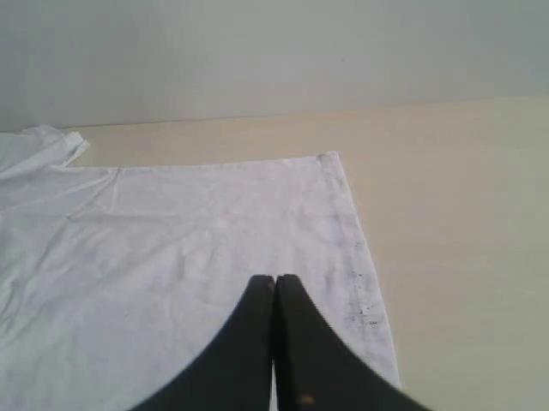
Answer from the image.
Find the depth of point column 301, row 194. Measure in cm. I'd say 48.5cm.
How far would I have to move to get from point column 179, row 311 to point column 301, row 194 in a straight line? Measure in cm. Roughly 19.6cm in a straight line.
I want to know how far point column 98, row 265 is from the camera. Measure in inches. Roughly 16.1in.
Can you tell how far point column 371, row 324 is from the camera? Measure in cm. Roughly 33.0cm from the viewpoint.
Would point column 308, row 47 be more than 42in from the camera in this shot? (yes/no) No
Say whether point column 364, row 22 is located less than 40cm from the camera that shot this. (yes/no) No
